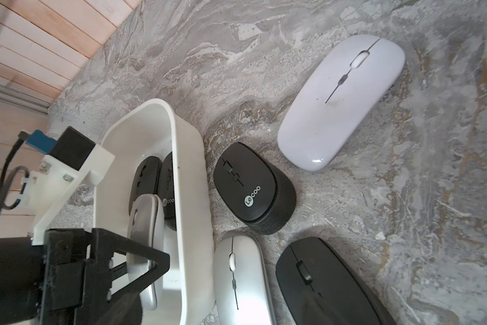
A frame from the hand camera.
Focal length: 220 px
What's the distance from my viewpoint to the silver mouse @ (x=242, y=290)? It's 203 mm away.
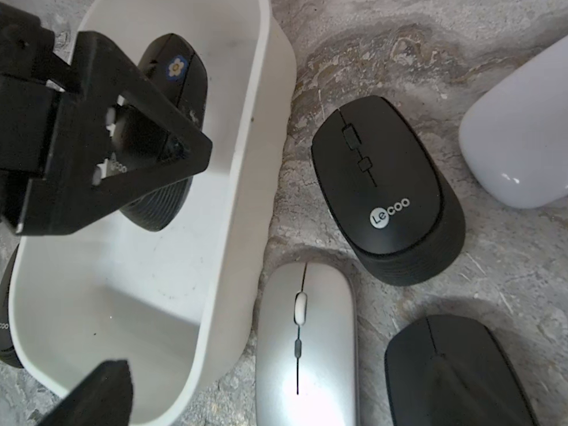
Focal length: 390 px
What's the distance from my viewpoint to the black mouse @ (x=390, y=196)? It's 190 mm away.
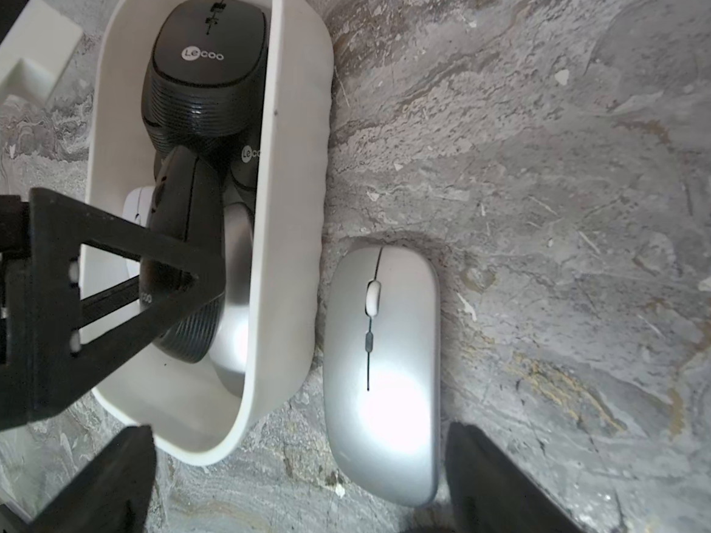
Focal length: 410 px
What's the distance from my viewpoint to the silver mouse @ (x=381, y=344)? It's 184 mm away.
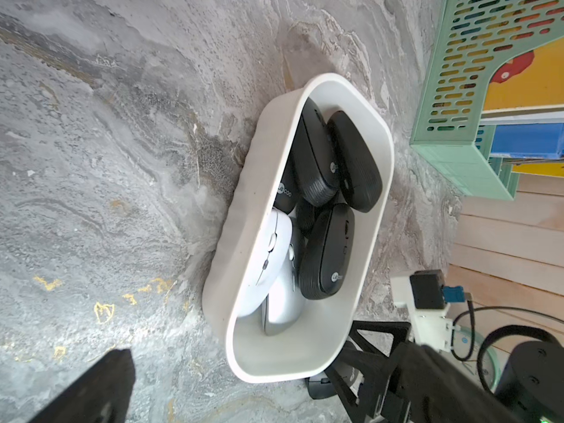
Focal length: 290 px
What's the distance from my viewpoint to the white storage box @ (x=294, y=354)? It's 280 mm away.
